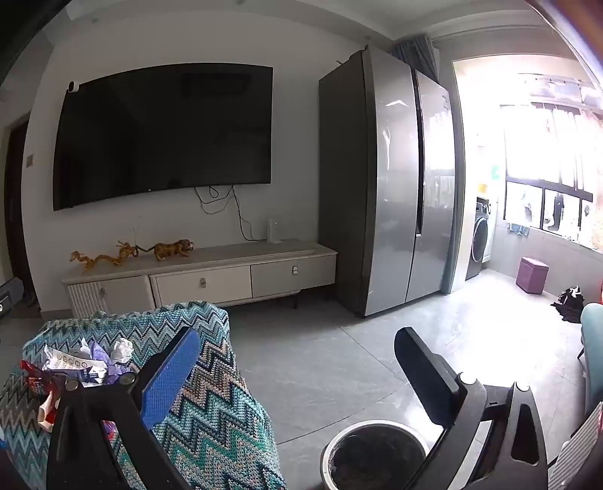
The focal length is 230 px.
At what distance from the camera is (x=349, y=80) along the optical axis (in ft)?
3.682

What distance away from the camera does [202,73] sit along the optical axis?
103.5 centimetres

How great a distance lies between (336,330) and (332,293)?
1.348 ft

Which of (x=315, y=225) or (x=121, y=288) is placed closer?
(x=121, y=288)

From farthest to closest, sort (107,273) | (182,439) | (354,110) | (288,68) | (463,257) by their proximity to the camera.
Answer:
(463,257)
(288,68)
(354,110)
(107,273)
(182,439)

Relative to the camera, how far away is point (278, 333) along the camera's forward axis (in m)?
1.252

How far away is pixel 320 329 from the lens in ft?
4.275

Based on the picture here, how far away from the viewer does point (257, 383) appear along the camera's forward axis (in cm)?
89.0

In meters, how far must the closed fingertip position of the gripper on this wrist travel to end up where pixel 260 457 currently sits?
0.230

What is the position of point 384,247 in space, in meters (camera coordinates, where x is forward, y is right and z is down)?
(1.283, 0.506, -0.087)

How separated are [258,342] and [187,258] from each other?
64.0 cm

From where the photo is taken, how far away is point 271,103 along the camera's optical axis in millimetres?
1287

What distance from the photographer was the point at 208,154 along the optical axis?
1.246m

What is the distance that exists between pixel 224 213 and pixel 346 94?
112.8cm

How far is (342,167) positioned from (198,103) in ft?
3.375

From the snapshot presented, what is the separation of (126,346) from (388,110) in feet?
4.984

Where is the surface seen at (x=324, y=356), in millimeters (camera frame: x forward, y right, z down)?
(1071, 132, 461)

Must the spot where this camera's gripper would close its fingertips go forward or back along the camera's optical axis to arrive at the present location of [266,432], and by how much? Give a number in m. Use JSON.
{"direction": "forward", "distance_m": 0.147}

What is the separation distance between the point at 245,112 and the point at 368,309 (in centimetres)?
148.0

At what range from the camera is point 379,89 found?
0.980 meters

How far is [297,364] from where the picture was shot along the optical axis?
40.25 inches

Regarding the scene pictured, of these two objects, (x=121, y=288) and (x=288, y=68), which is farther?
(x=288, y=68)

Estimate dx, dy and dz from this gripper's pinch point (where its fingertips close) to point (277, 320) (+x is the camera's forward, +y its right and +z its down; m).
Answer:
(1.257, -0.120, 0.314)

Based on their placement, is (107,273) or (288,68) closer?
(107,273)

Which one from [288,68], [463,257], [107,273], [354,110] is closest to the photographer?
[107,273]

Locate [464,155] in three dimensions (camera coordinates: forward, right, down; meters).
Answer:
(1.357, 1.342, -0.859)

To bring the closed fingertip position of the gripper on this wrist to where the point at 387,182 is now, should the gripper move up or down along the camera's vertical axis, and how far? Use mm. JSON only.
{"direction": "up", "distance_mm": 480}
